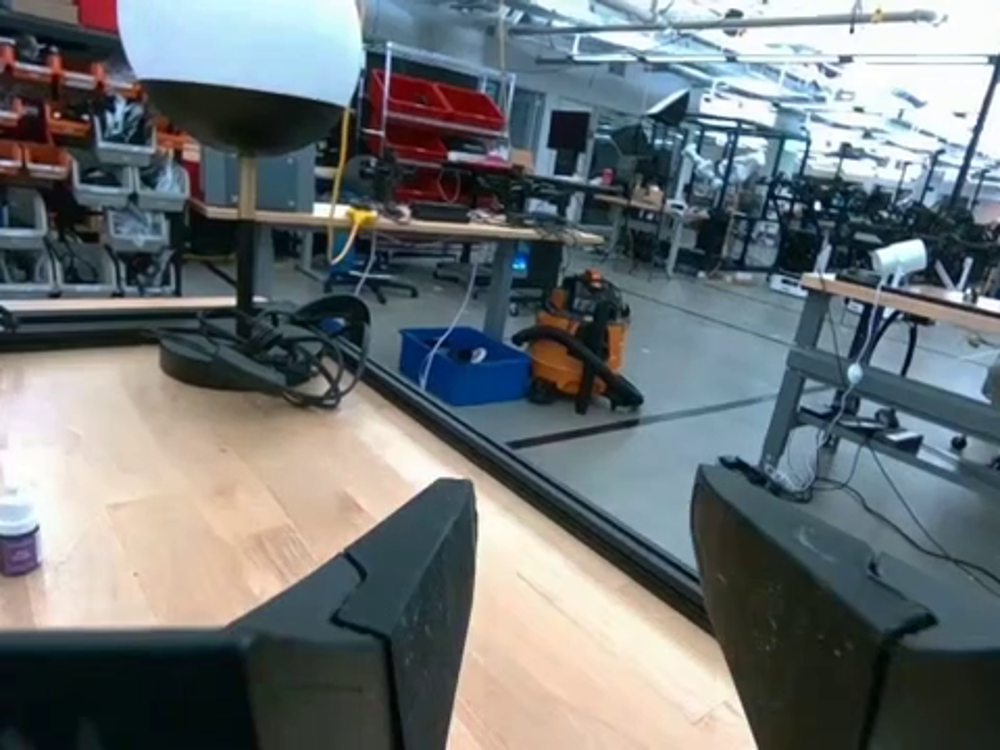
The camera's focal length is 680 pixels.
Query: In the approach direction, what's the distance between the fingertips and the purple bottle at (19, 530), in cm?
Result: 18.9 centimetres.
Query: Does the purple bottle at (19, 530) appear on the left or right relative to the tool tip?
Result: Left.
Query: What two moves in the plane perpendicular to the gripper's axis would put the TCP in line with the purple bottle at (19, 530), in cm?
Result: Left 26.0 centimetres, down 13.1 centimetres.
